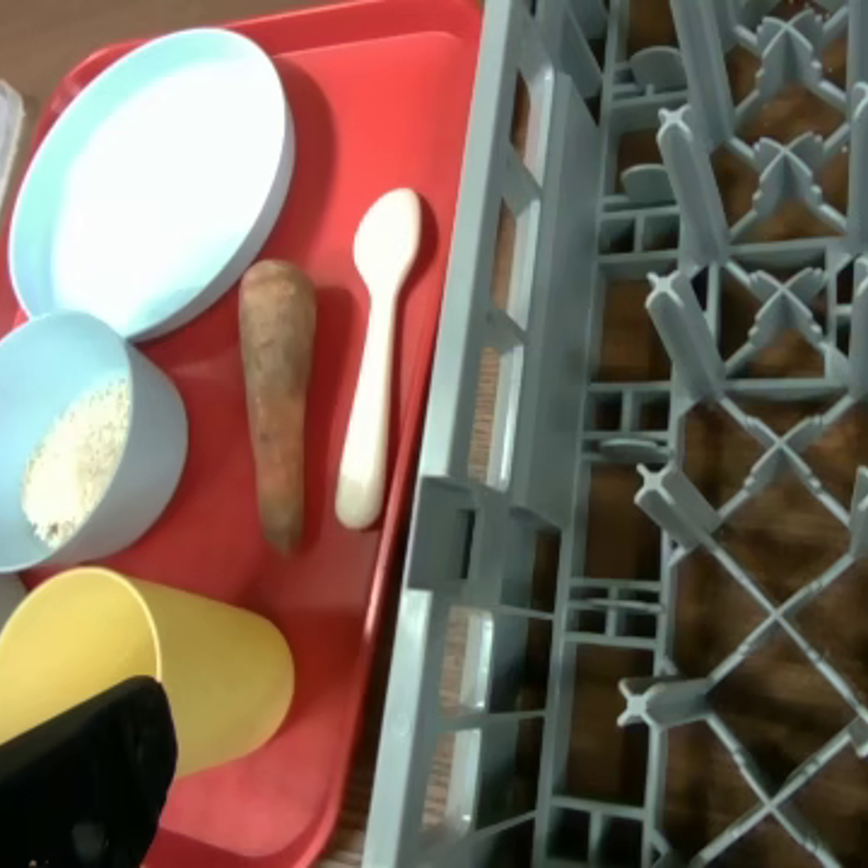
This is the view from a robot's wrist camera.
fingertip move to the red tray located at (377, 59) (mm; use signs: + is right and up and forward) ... [-88, 79, 370]
